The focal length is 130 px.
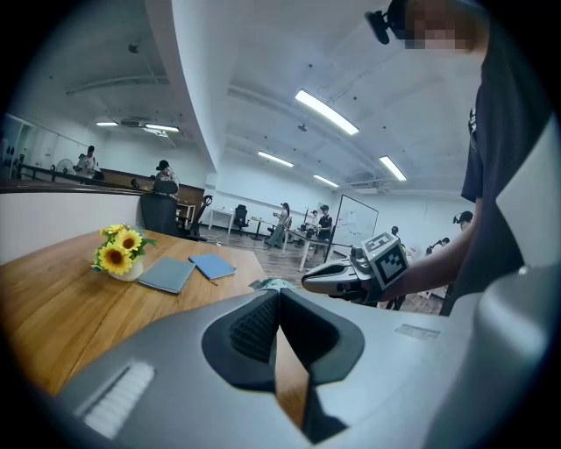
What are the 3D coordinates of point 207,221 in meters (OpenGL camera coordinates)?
(-2.783, 0.091, -4.665)

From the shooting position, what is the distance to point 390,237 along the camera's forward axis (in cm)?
19.3

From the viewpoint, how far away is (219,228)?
4931mm

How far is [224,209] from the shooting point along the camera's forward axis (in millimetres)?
4952

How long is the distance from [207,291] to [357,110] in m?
3.60

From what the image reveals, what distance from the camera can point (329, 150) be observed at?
366.5 centimetres

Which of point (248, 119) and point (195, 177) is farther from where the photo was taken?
point (195, 177)

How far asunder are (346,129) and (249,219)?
438.5cm

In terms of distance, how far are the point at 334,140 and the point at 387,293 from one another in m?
3.92

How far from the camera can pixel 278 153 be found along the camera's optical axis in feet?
14.78

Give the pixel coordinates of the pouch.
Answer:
(267, 283)

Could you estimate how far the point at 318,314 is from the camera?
63mm

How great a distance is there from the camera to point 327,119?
2.43 metres

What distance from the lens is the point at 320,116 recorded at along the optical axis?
7.791 ft

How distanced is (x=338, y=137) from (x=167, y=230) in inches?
155.65

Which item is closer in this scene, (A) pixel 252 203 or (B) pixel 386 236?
(B) pixel 386 236

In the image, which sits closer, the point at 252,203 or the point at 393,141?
the point at 393,141

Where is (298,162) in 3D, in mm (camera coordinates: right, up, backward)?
(720, 2428, -4931)
